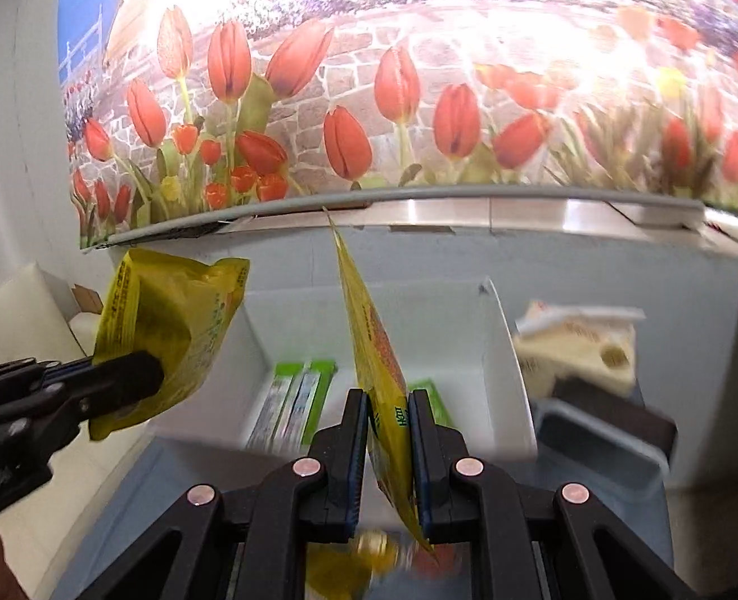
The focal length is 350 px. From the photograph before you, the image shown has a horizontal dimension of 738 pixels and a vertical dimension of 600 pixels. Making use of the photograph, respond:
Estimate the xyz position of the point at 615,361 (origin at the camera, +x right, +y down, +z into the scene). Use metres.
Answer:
(0.231, 0.056, 0.262)

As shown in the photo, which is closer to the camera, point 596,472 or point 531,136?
point 596,472

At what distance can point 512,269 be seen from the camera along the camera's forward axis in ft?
1.49

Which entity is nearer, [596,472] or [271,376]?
[596,472]

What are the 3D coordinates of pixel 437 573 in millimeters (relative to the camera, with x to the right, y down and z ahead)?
(51, 213, 204)

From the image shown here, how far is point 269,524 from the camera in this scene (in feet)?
0.18

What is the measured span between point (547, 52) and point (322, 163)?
0.33 m

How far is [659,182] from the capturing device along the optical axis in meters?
0.34

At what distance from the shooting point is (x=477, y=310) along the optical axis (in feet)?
1.16

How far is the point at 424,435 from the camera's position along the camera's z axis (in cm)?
8.5

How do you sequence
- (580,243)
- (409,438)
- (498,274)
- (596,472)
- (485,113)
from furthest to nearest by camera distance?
(498,274), (580,243), (485,113), (596,472), (409,438)

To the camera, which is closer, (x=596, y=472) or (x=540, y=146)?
(x=596, y=472)

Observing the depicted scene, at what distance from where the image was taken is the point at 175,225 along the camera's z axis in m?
0.54

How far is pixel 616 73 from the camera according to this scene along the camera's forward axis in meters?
0.28

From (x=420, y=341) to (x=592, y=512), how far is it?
1.093ft

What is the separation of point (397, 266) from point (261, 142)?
0.896 ft

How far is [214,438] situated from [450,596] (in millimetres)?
270

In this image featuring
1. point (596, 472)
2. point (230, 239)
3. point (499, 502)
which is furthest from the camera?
point (230, 239)

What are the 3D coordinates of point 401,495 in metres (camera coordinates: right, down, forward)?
(0.010, 0.060, 0.093)

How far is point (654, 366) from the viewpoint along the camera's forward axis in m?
0.44

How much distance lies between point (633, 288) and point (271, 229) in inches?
22.77

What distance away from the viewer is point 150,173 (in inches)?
20.13

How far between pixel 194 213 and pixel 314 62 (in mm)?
321
